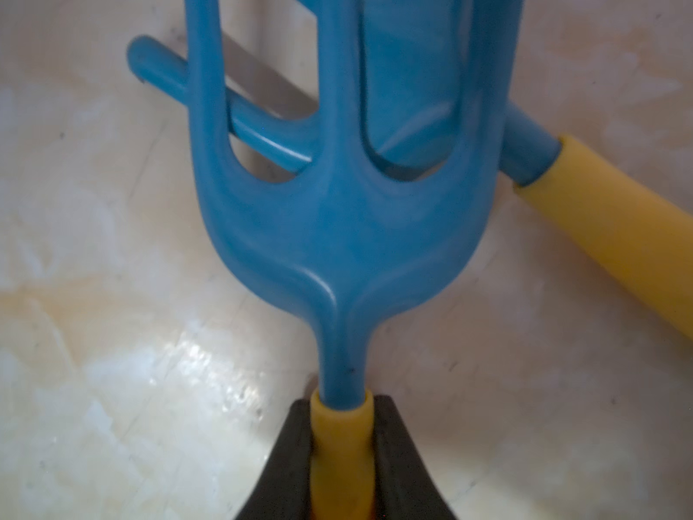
- Could you tell me how far apart the point at column 576, row 49 and the point at column 149, row 416 really are, in mm?
- 172 millimetres
- Camera distance of the point at column 671, row 77, in mm?
- 89 millimetres
- At what distance from the camera does the point at column 546, row 281 appear, in mm?
- 96 millimetres
